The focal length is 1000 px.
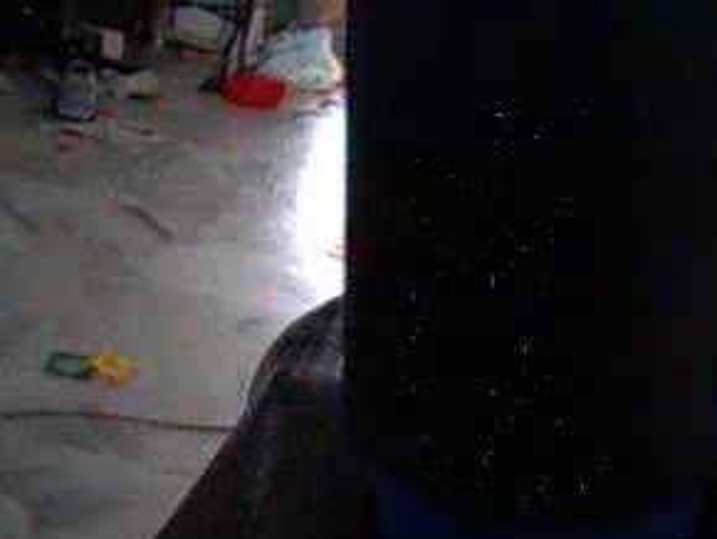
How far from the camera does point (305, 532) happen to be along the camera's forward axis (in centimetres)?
6.4

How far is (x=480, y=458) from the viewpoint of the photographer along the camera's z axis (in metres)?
0.058

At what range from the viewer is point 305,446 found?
0.225 feet

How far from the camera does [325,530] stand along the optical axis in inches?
2.52

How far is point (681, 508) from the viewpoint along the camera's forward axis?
0.061 meters

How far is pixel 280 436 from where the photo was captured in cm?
7.0

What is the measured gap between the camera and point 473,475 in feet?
0.192

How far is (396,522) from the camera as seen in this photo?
0.063m
